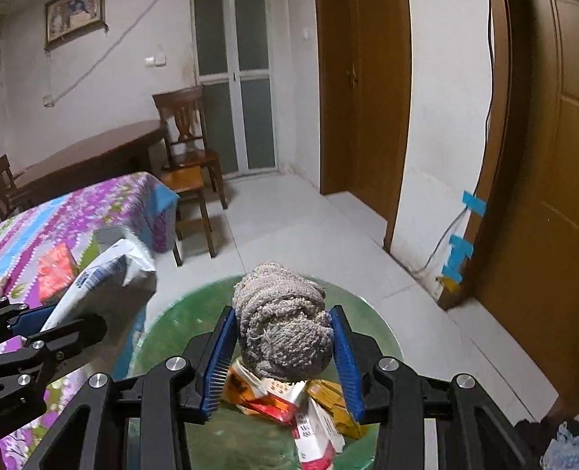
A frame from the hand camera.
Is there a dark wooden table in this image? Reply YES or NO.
YES

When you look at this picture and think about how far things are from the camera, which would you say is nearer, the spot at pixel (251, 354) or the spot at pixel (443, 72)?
spot at pixel (251, 354)

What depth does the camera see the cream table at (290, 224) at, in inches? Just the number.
no cream table in this image

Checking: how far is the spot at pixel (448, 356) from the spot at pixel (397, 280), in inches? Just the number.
19.8

